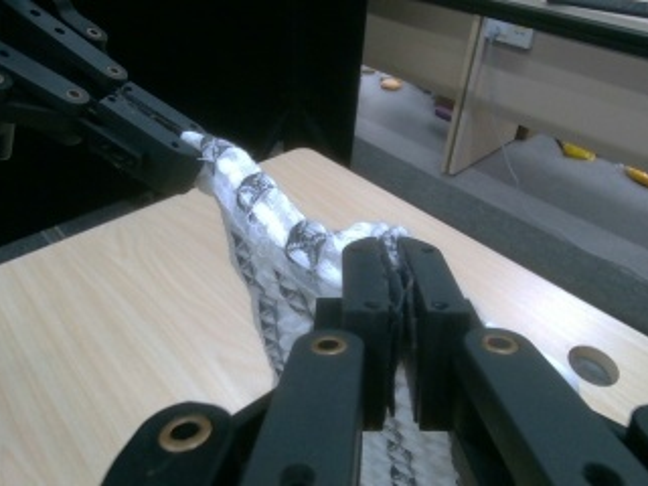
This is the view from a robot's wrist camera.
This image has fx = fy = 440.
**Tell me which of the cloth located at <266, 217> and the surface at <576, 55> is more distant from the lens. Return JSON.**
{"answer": "surface at <576, 55>"}

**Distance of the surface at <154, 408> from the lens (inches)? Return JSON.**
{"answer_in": 15.5}

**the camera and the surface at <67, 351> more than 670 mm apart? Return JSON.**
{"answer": false}

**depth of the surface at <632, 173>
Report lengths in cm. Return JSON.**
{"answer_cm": 190.5}

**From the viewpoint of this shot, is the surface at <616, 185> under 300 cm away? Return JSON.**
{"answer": true}

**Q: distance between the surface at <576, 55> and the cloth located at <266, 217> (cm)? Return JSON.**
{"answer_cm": 157.5}

